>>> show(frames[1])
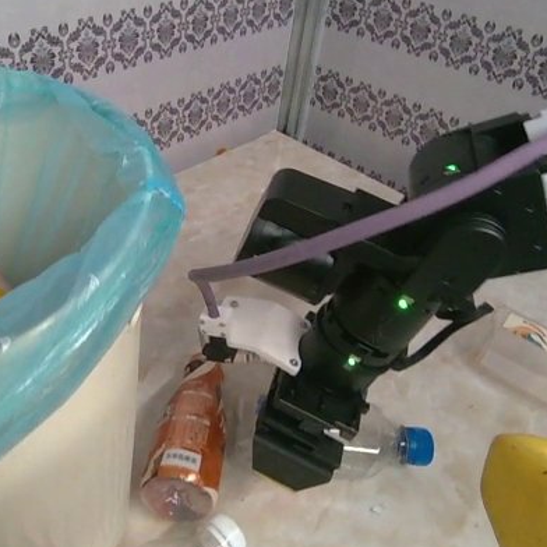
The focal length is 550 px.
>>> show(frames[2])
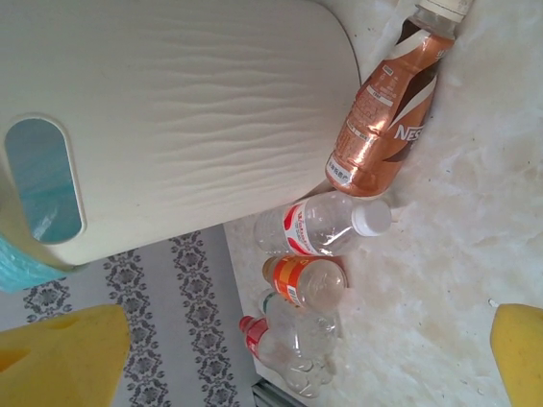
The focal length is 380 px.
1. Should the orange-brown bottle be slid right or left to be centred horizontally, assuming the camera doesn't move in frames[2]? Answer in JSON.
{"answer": "left"}
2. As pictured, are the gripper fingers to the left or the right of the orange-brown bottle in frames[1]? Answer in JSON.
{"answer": "right"}
